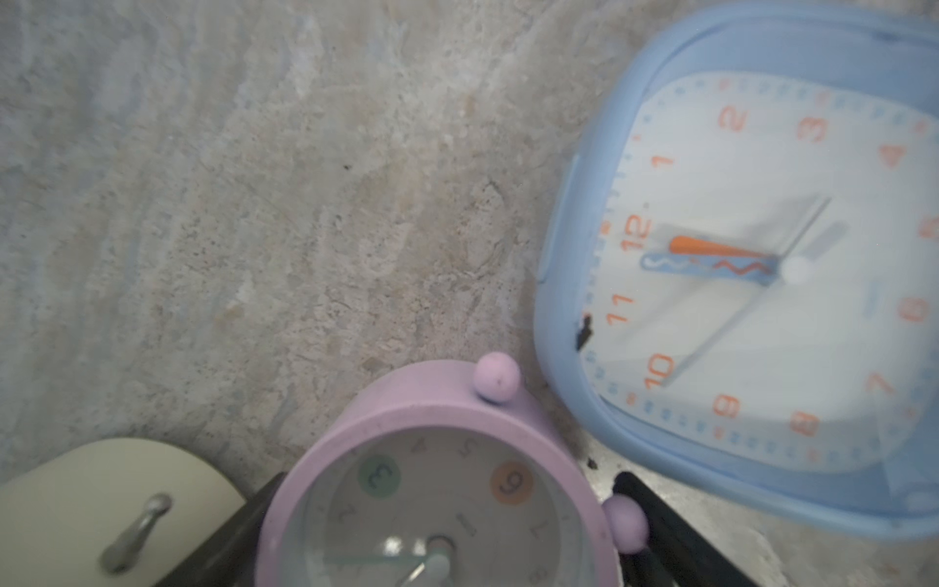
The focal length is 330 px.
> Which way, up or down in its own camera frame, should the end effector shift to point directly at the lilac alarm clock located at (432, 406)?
Up, in the camera frame.
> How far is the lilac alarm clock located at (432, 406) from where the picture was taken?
The camera is 6.9 centimeters from the lilac alarm clock located at (432, 406).
